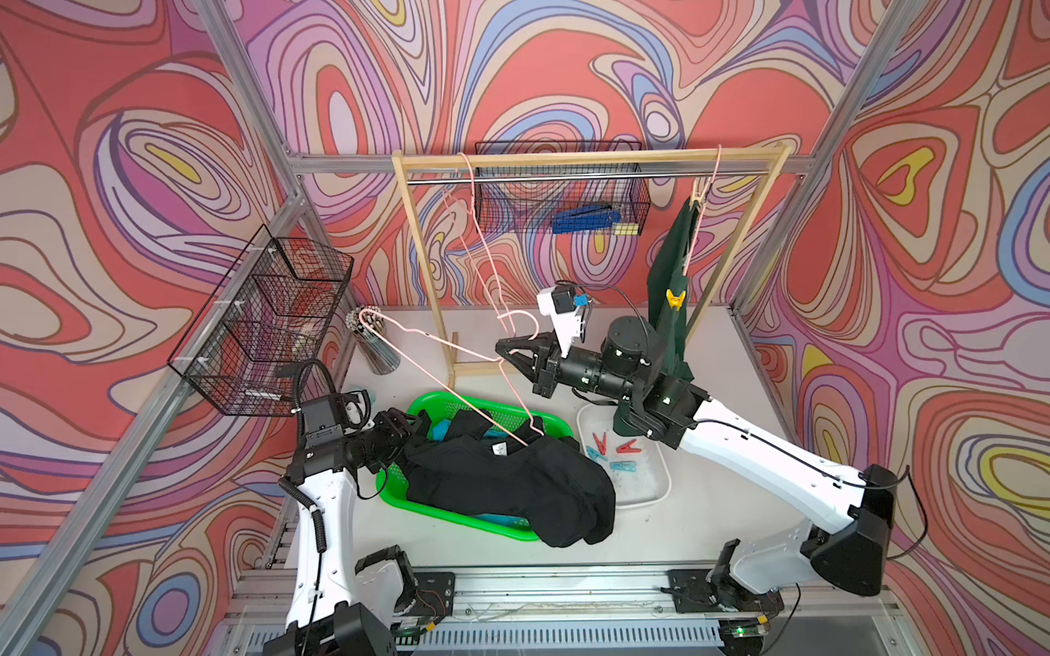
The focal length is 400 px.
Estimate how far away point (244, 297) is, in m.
0.74
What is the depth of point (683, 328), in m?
0.97
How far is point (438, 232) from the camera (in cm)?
107.6
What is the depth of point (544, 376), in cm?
53.2
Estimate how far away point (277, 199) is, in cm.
89.6
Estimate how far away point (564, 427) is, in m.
0.87
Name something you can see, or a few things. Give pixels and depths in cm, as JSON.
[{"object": "blue item in basket", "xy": [576, 220], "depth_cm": 83.6}, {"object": "metal hanging rod", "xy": [544, 178], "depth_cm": 63.2}, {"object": "yellow plastic clothespin", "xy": [676, 301], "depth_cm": 64.5}]
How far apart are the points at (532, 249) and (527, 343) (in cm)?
60.4
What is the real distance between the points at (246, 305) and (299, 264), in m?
0.28
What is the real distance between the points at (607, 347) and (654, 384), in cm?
10.9
